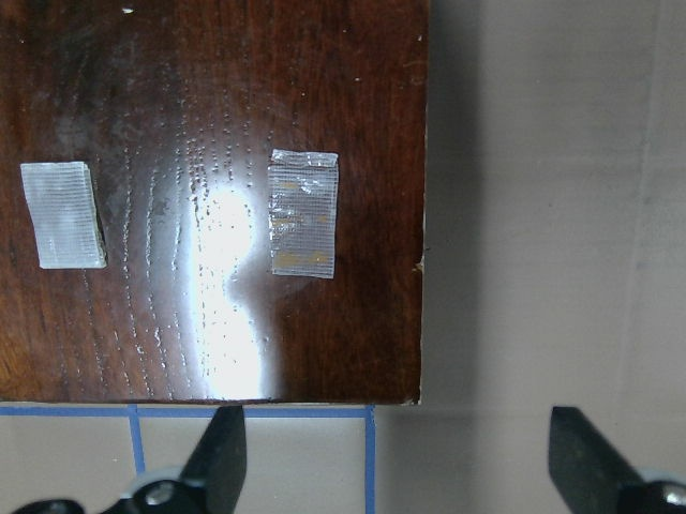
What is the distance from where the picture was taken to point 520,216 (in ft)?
1.365

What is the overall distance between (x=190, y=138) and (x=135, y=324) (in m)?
0.094

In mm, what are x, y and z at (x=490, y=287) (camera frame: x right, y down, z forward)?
(119, 27, 432)

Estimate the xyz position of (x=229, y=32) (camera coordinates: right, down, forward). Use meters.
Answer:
(-0.053, -0.096, 0.216)

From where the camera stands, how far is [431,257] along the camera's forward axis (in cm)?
42.7

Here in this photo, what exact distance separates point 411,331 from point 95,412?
14.38 inches

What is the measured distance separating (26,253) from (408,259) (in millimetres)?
181

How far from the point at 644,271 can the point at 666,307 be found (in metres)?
0.041

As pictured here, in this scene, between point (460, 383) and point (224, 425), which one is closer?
point (224, 425)

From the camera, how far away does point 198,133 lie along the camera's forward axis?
0.736 ft

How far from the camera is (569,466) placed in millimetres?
122

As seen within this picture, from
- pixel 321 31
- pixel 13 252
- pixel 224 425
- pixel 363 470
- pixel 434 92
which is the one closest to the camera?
pixel 224 425

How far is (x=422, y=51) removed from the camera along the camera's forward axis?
0.213 metres

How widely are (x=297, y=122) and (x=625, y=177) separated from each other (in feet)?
1.008

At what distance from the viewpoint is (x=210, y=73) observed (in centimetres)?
21.9

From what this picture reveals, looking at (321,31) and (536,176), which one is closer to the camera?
(321,31)

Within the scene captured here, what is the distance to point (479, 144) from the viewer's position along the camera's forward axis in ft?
1.320

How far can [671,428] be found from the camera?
46.4cm

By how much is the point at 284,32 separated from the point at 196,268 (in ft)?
0.372

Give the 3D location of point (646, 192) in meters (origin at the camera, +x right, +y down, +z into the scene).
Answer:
(0.241, -0.052, 0.409)

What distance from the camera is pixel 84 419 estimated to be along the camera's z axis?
0.467 meters

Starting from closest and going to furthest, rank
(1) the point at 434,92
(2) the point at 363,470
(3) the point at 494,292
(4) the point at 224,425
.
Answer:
(4) the point at 224,425
(1) the point at 434,92
(3) the point at 494,292
(2) the point at 363,470

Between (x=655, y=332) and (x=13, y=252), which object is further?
(x=655, y=332)
